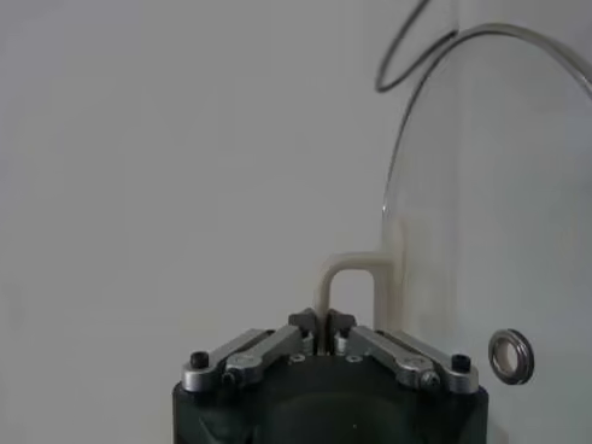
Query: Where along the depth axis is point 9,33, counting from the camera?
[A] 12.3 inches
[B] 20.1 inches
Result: [B]
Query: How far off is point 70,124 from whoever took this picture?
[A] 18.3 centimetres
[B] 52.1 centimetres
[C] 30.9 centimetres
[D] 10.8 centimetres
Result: [B]
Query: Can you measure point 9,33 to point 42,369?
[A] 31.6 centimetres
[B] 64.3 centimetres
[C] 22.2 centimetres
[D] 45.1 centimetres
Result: [D]
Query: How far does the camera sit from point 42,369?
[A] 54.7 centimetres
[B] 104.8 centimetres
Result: [A]
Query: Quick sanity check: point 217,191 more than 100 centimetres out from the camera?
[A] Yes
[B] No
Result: [B]
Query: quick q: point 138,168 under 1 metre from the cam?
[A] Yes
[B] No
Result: [A]
